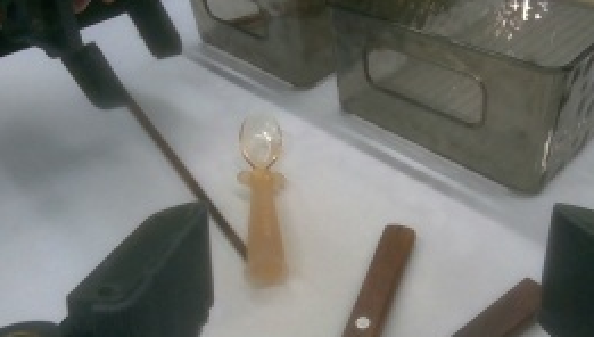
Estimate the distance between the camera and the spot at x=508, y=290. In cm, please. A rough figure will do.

22

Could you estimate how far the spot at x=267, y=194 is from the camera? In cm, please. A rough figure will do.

29

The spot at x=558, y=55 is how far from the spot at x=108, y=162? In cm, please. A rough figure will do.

33

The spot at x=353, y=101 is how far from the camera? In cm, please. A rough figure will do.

33

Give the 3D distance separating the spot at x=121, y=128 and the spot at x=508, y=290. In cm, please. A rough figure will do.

29

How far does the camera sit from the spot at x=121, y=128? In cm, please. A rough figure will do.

37

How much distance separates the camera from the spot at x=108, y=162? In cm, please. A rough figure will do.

34

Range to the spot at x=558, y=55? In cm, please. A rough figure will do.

36

